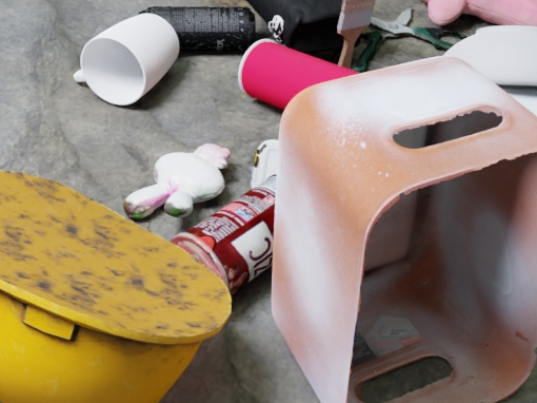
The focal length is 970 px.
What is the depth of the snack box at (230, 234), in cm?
86.3
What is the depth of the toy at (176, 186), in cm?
94.3
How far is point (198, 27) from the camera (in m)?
1.126
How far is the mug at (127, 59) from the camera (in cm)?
108.2
